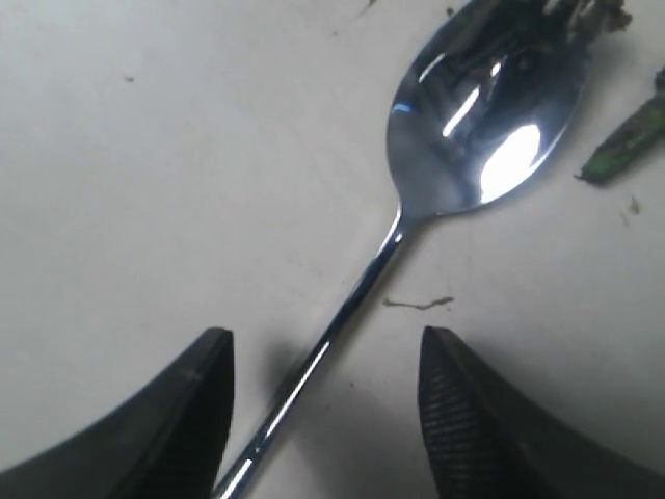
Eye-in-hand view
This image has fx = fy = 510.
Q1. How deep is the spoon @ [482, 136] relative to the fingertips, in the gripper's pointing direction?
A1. 21 millimeters from the fingertips.

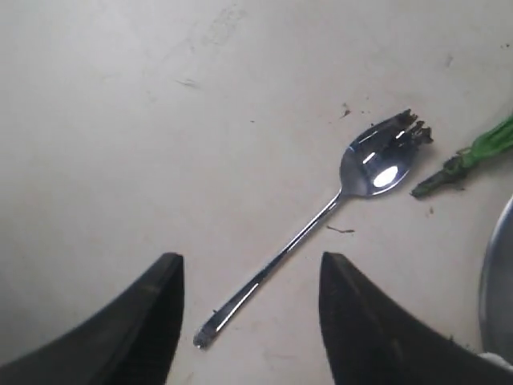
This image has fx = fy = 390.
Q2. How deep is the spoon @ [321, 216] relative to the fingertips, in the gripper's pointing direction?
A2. 139 millimeters from the fingertips.

